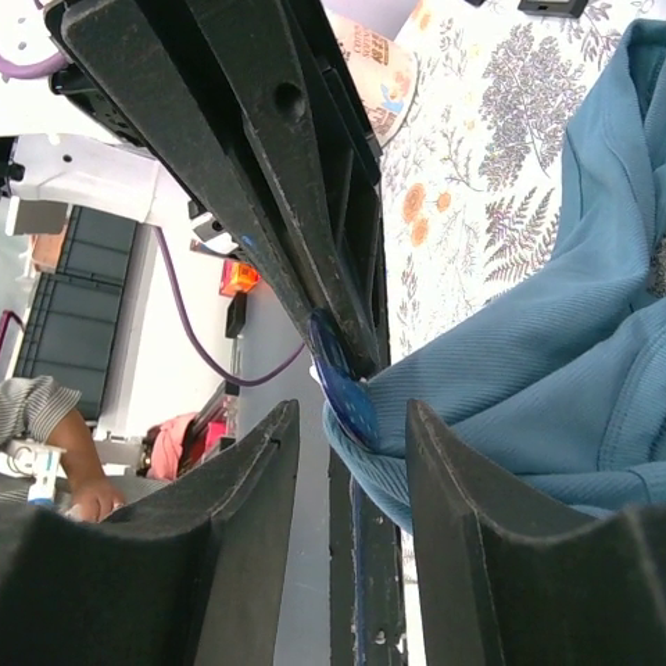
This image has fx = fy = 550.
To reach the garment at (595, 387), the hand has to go right.
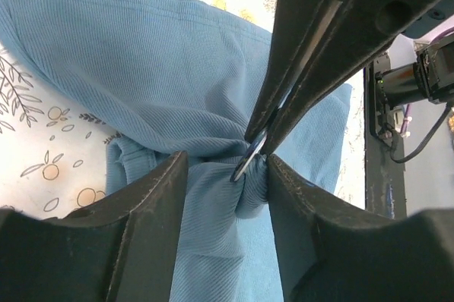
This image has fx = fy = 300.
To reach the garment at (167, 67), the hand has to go left.
